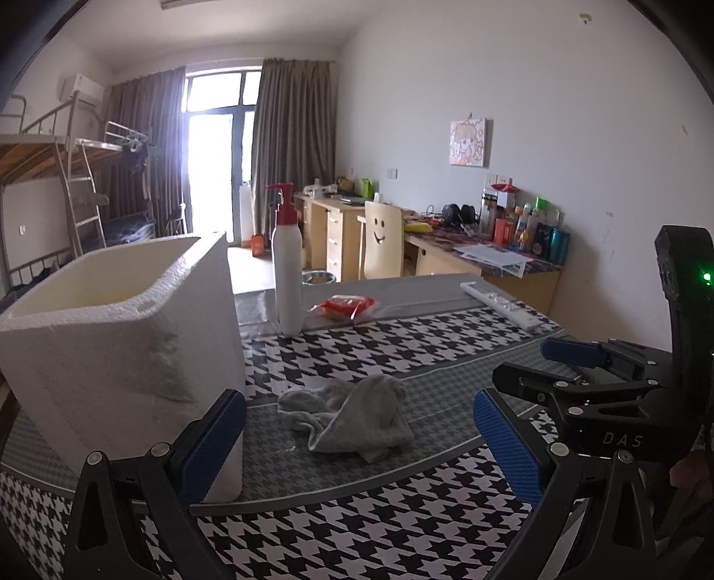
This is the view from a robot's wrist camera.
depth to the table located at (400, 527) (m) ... 0.15
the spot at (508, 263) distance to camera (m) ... 0.81
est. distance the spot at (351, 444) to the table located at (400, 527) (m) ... 0.08
